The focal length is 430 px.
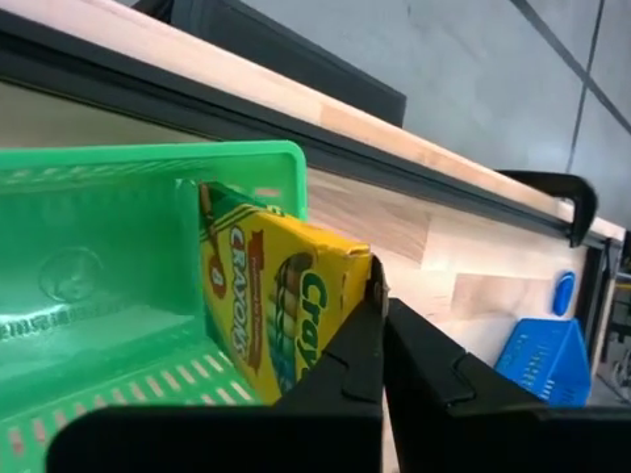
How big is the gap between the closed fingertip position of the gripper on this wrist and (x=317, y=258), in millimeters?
22

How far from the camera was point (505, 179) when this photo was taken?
375 millimetres

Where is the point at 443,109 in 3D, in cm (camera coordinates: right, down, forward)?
(50.0, -49.3, 162.7)

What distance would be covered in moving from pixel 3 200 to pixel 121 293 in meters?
0.054

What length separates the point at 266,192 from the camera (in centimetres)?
17.0

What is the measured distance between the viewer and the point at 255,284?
0.146 m

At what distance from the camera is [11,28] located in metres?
0.138

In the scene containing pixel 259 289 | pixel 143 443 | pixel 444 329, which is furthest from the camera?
pixel 444 329

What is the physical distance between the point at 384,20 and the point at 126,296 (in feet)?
4.680

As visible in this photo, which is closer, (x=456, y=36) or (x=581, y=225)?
(x=581, y=225)

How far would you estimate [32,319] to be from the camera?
0.166 metres

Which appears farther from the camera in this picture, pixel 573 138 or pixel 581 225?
pixel 573 138

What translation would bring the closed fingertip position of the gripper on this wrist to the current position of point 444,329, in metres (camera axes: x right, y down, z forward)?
(0.095, 0.060, 0.251)

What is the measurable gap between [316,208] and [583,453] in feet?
0.703

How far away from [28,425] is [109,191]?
93 millimetres

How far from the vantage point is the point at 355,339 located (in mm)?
80

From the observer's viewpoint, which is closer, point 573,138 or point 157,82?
point 157,82

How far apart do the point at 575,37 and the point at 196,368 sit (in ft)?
9.420

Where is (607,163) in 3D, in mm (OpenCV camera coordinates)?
(2136, -534, 2955)

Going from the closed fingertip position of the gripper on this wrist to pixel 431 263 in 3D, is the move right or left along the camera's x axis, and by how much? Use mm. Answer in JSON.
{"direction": "right", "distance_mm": 75}

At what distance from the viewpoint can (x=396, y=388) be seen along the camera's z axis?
8.3 cm

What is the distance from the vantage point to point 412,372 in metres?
0.073

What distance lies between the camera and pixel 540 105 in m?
2.149

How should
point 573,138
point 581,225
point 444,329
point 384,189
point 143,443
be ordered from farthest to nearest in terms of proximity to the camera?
point 573,138 > point 581,225 > point 444,329 > point 384,189 > point 143,443

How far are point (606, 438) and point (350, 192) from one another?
23.1cm

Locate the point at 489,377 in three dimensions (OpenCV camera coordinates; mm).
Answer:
(27, 22, 64)

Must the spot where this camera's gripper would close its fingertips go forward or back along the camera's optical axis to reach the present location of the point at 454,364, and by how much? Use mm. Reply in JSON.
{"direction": "back", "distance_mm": 39}
